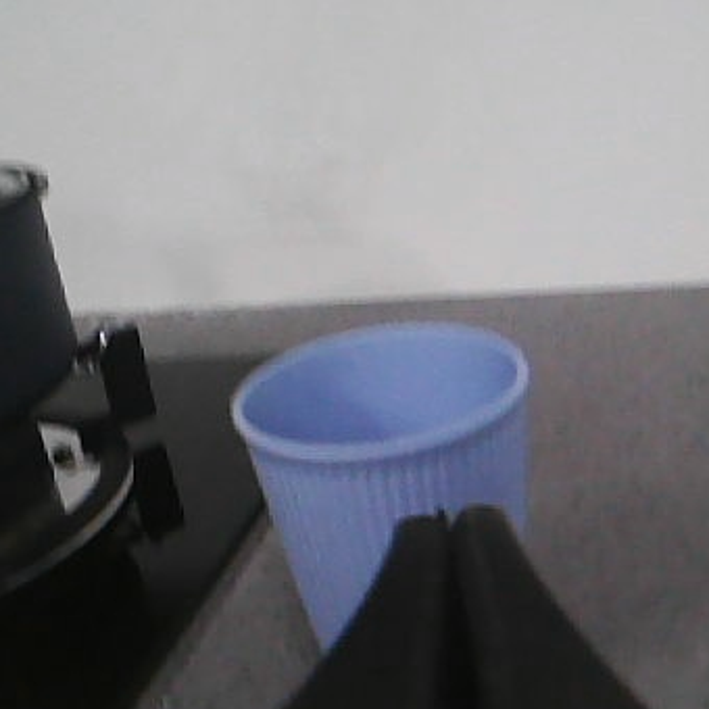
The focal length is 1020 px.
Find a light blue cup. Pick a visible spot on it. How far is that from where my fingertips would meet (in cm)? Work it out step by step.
Where the fingertips would meet: at (464, 587), depth ≈ 11.7 cm
Light blue cup: at (374, 426), depth ≈ 35.2 cm
Forward = object depth − fingertip depth = 35.2 − 11.7 = 23.5 cm
Right of the fingertips ≈ -3.0 cm
Down from the fingertips ≈ 0.9 cm
Straight-line distance = √(forward² + right² + down²) = √(23.5² + (-3.0)² + 0.9²) = 23.7 cm
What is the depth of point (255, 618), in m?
0.36
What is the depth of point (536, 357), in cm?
54.1
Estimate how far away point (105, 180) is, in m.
0.65
